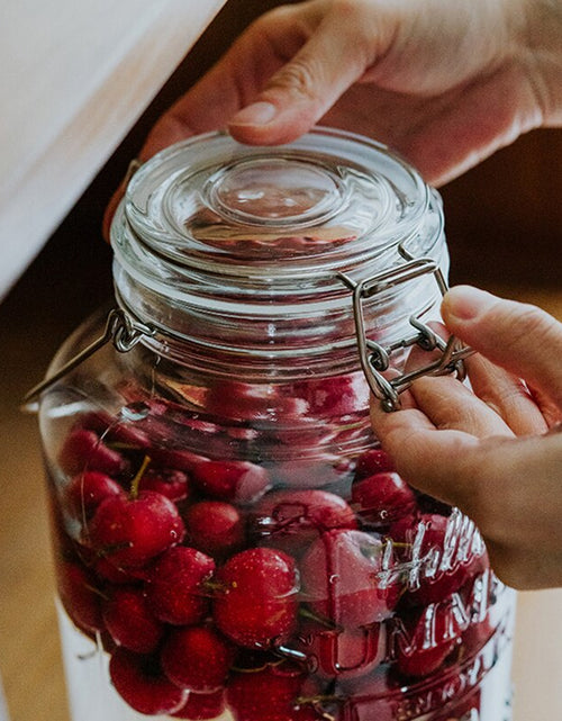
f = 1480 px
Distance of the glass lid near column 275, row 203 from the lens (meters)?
I'd estimate 0.47 meters.

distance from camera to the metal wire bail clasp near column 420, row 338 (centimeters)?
44 centimeters from the camera.

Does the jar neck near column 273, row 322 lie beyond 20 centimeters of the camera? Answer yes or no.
yes

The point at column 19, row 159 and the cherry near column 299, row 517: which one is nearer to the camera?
The nearer one is the point at column 19, row 159.

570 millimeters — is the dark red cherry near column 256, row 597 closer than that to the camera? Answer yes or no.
yes

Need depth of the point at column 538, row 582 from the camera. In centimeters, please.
Maybe 39 centimeters.

